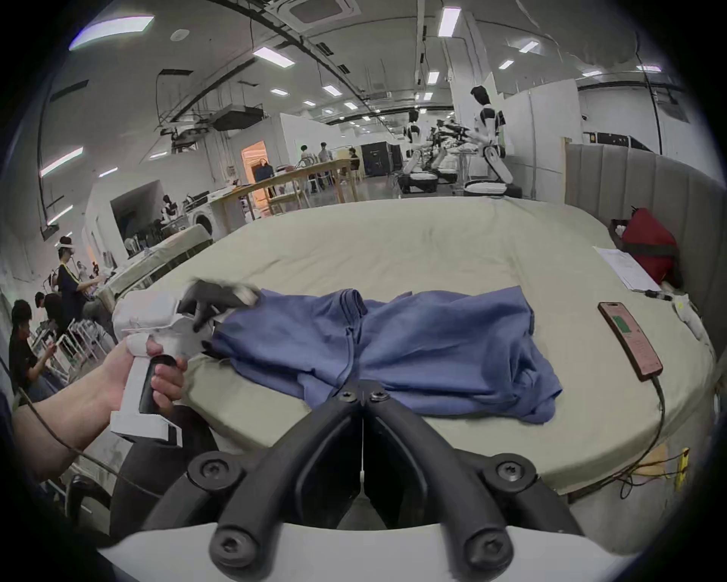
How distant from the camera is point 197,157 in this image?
16.540 feet

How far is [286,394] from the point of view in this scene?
0.214 meters

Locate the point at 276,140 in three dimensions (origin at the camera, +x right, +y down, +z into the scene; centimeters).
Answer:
(-285.9, -493.2, 553.8)

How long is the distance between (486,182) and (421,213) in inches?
79.16

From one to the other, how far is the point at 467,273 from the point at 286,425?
36.4 cm

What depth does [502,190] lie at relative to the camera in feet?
6.148

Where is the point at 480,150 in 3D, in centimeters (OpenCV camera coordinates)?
(136.2, -164.4, 191.7)

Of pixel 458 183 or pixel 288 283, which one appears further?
pixel 458 183

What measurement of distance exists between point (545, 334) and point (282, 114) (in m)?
8.083

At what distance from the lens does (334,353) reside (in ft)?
0.759

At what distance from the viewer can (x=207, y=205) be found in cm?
209.8

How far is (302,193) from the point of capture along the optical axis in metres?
3.093

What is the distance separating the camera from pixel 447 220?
634mm

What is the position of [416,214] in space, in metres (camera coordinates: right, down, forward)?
(0.192, -0.280, 0.737)

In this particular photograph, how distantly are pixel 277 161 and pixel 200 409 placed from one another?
7.778 m

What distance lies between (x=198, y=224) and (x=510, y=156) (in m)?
4.530

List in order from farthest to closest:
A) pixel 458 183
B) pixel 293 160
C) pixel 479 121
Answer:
1. pixel 293 160
2. pixel 458 183
3. pixel 479 121

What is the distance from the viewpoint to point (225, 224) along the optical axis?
2337mm

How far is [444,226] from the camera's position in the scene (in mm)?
593

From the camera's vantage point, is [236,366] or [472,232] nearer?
[236,366]

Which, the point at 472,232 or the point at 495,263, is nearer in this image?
the point at 495,263

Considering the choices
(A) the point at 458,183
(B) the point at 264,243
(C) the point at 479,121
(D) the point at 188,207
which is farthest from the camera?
(A) the point at 458,183

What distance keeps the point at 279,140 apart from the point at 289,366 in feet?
25.447
